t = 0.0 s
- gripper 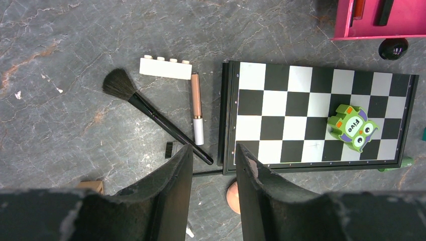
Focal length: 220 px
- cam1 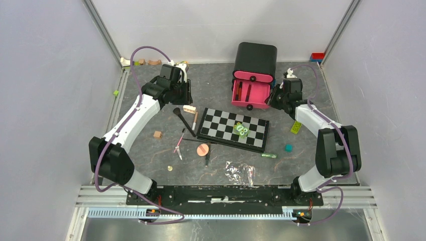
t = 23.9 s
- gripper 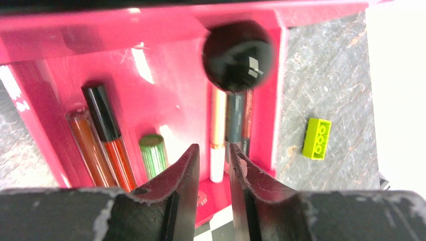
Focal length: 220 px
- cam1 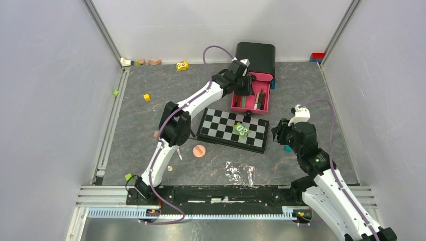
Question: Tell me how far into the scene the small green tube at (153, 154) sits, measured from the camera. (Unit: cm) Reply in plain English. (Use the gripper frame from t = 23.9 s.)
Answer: Measured from the camera, the small green tube at (153, 154) is 16.1 cm away.

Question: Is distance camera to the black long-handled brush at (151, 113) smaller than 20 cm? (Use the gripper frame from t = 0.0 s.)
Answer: Nope

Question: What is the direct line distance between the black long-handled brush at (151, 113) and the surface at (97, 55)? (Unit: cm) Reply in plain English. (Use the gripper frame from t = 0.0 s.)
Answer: The real-world distance between the black long-handled brush at (151, 113) and the surface at (97, 55) is approximately 10.2 cm.

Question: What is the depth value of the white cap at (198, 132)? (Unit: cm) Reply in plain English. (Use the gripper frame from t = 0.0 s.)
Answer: From the lens, the white cap at (198, 132) is about 31.5 cm away.

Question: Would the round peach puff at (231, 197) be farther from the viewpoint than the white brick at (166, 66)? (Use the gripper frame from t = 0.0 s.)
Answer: Yep

